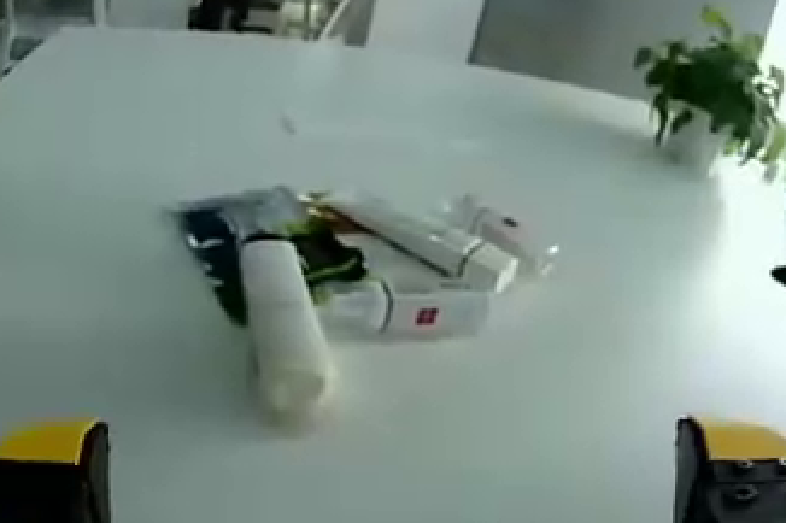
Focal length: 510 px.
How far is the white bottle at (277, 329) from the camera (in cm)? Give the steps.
True span ≈ 4.1 cm
Endpoints: (250, 335), (319, 322)
Apparent span = √((319 - 250)² + (335 - 322)²) = 70 px
Distance = focal length × true span / apparent span = 510 × 4.1 / 70 = 29.9 cm
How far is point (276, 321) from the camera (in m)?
0.283
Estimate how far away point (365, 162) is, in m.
0.603
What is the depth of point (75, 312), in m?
0.285
